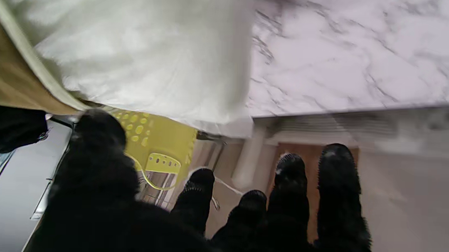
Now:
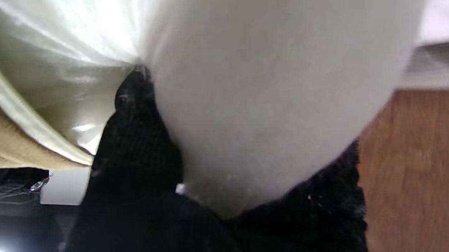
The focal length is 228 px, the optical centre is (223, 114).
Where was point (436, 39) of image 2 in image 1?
[336, 110]
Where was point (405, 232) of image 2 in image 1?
out of view
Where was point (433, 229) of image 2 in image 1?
out of view
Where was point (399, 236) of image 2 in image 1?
out of view
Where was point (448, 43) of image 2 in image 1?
[345, 113]
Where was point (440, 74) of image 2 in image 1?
[342, 135]
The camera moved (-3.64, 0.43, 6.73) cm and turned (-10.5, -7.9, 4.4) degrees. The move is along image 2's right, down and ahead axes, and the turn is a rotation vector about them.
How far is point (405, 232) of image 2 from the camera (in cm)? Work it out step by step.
Same point in image 1: out of view, so can't triangulate
Depth by eye ≈ 31.9 cm
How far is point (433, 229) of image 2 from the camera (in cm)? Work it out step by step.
Same point in image 1: out of view, so can't triangulate
Depth by eye ≈ 30.0 cm
